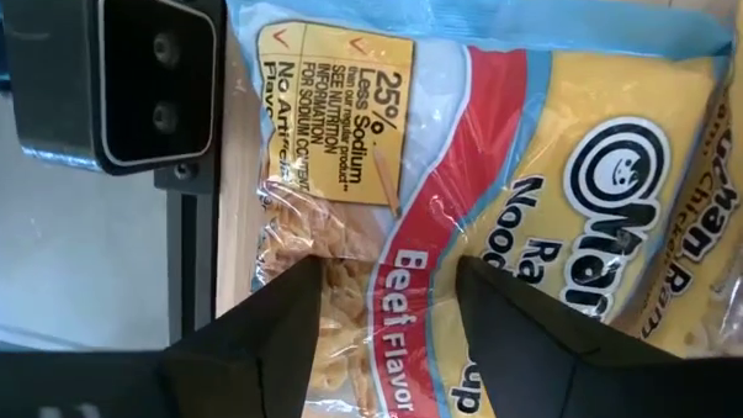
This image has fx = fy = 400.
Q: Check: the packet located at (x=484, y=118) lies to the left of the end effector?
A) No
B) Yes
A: A
